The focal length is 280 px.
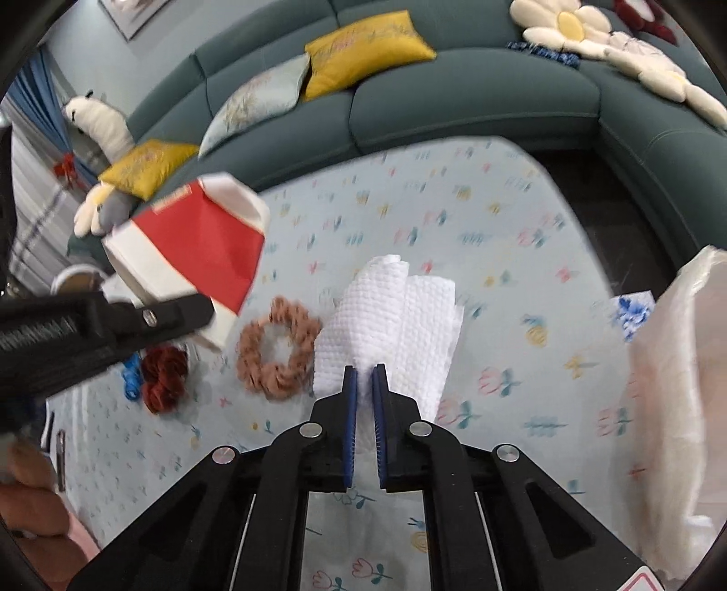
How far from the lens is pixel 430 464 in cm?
6.4

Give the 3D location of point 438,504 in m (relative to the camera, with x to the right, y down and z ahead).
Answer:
(0.016, 0.043, 0.049)

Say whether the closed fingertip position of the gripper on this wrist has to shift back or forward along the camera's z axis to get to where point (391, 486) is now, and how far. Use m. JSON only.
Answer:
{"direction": "back", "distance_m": 0.064}

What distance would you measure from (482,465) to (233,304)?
133 millimetres

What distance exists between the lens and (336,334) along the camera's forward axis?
137 mm

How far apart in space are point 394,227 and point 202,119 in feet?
4.618

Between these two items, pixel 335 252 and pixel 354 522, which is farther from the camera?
pixel 335 252

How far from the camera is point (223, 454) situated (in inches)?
2.49

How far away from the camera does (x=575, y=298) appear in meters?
0.143

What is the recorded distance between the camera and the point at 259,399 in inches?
7.44

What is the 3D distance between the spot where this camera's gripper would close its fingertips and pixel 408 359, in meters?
0.023

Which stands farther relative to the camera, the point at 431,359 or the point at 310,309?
the point at 310,309

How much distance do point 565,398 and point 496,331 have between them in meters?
0.059

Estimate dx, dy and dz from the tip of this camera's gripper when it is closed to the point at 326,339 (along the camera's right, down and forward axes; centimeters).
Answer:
(-2.1, -1.9, 1.5)

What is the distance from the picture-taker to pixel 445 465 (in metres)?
0.061

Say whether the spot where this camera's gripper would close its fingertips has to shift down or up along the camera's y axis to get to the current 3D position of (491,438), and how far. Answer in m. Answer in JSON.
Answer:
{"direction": "down", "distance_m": 0.034}

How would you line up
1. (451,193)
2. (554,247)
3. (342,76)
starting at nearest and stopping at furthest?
(554,247) < (451,193) < (342,76)

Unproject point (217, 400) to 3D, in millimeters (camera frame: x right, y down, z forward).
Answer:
(-123, 79, 202)

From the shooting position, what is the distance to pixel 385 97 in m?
0.547

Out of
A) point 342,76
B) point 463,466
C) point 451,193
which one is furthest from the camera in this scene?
point 342,76

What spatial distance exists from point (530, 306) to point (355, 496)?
15.4 centimetres

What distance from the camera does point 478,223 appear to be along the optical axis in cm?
19.9

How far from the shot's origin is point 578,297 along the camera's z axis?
0.470 feet

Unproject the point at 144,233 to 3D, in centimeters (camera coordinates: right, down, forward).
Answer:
(-11.1, -3.6, 10.7)

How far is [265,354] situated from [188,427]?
0.108 metres

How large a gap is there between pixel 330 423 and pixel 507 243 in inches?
6.71

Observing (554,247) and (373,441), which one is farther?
(554,247)
